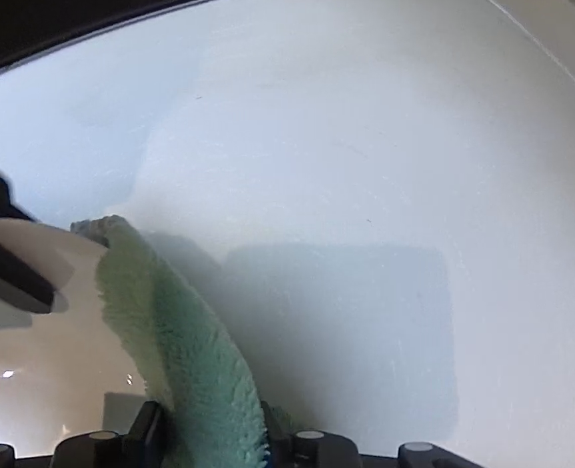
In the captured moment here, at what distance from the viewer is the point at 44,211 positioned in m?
0.20

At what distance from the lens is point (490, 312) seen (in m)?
0.21

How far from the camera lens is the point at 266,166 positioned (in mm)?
225

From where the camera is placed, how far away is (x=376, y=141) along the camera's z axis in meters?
0.24

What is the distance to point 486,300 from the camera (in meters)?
0.21

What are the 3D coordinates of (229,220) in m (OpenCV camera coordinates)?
(-0.024, -0.006, 0.208)

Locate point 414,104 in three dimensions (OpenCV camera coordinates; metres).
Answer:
(0.071, -0.072, 0.264)

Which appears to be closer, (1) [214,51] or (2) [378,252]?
(2) [378,252]

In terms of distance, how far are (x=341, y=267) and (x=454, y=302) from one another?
53 millimetres

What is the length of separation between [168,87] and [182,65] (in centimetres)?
1.9

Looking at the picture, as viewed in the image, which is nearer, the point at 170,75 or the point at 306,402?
the point at 306,402

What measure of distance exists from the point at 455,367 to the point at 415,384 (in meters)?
0.02

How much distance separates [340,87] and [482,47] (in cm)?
12.7

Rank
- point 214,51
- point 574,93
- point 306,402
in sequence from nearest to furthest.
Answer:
point 306,402, point 214,51, point 574,93

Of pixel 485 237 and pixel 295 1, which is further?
pixel 295 1

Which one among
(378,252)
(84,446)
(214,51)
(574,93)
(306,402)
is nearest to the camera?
(84,446)

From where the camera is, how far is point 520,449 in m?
0.18

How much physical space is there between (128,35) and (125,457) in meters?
0.24

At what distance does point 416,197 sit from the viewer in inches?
9.14

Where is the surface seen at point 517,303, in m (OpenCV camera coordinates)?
(0.108, 0.028, 0.215)

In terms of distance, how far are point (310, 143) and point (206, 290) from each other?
0.295 feet

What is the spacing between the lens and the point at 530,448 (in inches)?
7.20

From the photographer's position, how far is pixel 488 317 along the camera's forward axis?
209 mm
